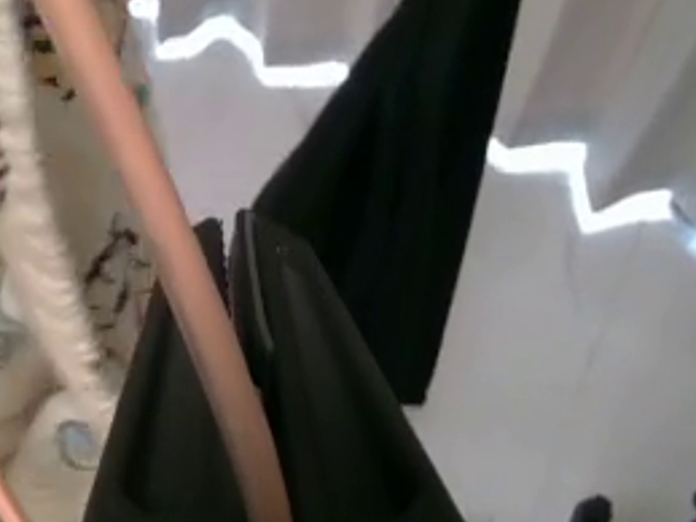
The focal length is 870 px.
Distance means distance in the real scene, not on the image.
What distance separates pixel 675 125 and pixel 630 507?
54.8 centimetres

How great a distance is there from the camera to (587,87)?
1.41m

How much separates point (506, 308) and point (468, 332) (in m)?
0.07

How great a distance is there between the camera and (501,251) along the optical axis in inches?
55.67

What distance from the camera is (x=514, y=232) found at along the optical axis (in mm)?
1432

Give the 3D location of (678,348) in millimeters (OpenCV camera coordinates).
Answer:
(460, 126, 1375)

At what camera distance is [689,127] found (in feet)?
4.53

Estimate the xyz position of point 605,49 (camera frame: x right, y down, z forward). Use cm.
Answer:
(35.4, -30.1, 134.6)

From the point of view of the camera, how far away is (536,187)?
1477mm

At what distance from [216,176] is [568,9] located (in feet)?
1.83

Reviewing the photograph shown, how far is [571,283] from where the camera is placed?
1.41 meters

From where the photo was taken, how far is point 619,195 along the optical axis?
1.48m

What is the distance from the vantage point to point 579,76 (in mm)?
1396

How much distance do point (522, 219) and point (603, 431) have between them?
13.72 inches

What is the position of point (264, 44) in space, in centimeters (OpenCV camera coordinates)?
(-14.5, -36.4, 147.3)

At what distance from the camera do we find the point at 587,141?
149.0 centimetres
